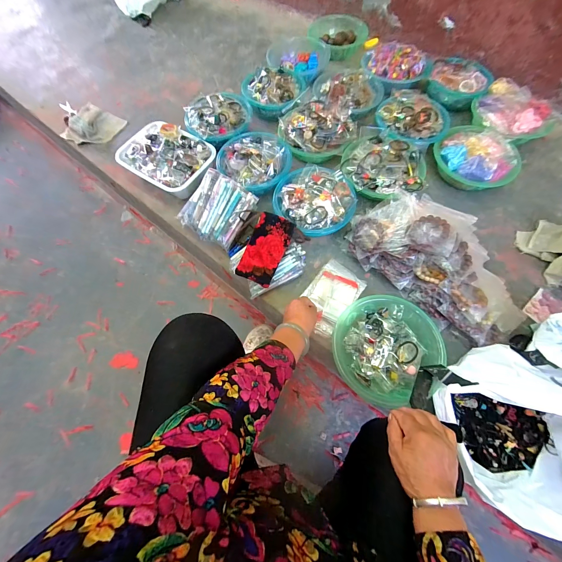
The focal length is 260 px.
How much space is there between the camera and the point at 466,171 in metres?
0.746

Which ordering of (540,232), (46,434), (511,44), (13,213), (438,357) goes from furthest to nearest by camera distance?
1. (13,213)
2. (511,44)
3. (46,434)
4. (540,232)
5. (438,357)

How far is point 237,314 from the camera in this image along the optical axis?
872mm

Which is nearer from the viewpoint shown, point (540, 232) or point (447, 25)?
point (540, 232)

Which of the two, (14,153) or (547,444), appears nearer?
(547,444)

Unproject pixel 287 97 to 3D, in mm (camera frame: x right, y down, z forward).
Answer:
(23, -629, 897)

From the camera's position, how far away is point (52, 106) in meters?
1.036

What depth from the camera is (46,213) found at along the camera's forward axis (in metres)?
1.069

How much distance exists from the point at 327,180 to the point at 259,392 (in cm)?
60.6

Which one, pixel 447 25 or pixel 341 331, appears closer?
pixel 341 331

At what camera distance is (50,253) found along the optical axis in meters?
1.021

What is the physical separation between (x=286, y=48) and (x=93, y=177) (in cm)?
95.4

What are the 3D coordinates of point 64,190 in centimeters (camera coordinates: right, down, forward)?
(-91.3, -38.1, 110.4)

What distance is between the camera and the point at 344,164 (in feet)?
2.554

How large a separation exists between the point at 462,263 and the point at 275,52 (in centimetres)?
109.4

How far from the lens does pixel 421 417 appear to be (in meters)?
0.392

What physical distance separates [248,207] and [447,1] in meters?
1.060

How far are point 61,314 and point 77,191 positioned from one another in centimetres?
52.3

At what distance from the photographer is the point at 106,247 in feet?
3.334

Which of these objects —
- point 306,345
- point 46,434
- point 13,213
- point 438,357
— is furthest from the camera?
point 13,213

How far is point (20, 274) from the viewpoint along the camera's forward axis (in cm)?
99.9

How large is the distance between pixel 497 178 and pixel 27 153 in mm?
1802

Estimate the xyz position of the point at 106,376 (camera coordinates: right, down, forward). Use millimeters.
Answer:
(-549, 299, 824)
